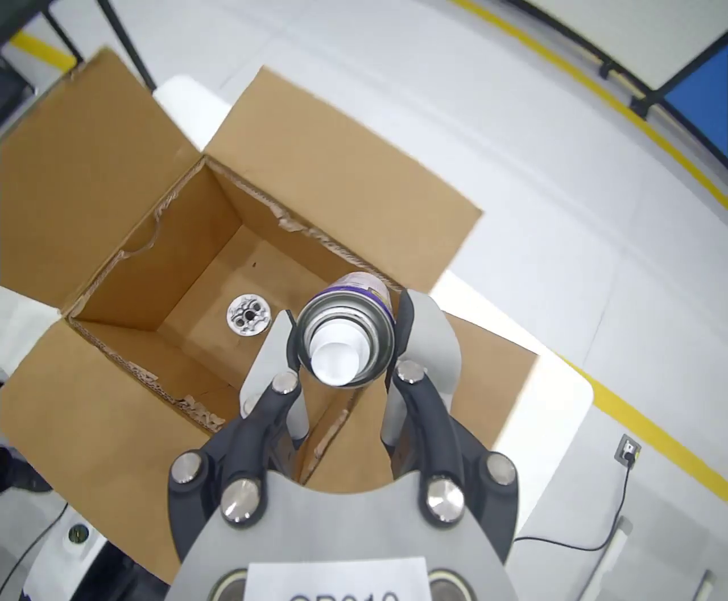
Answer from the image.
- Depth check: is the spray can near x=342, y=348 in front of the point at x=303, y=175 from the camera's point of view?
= Yes.
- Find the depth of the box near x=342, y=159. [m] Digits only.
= 0.303
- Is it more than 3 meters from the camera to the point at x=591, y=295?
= No.
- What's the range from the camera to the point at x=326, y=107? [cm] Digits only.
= 30.4
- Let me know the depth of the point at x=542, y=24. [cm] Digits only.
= 139.4
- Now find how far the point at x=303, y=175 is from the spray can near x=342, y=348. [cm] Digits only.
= 26.8
